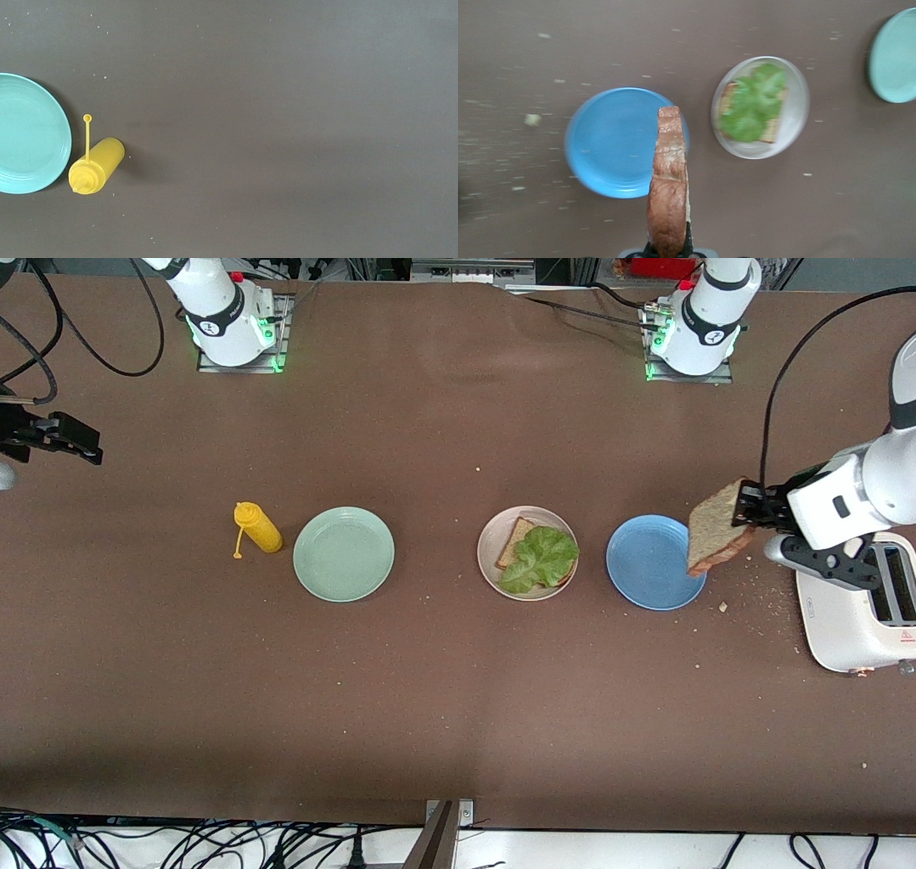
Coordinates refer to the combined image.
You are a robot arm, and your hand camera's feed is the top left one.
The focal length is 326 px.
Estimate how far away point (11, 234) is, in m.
0.591
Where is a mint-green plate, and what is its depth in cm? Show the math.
Pixel: (8, 132)
Endpoints: (9, 73), (9, 192)
Size in pixels = 192 − 73 = 119 px
Actual size ≈ 19.8 cm
Distance = focal length × actual size ÷ size in pixels = 326 × 19.8 ÷ 119 = 54.2 cm
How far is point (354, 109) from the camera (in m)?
0.541
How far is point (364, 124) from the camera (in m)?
0.548
